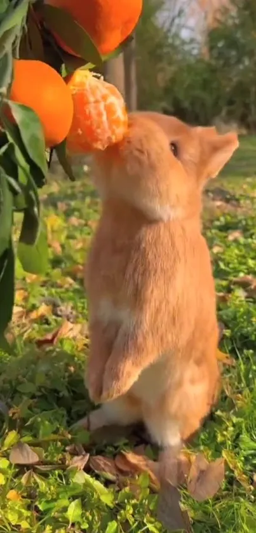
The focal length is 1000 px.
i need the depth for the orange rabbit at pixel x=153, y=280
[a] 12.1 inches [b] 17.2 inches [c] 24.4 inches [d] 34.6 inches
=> [d] 34.6 inches
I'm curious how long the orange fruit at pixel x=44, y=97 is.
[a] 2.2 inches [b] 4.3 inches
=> [a] 2.2 inches
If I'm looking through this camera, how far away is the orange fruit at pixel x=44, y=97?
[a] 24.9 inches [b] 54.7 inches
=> [a] 24.9 inches
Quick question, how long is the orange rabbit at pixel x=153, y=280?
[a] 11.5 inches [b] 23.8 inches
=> [a] 11.5 inches
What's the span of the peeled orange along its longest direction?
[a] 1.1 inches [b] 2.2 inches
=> [b] 2.2 inches
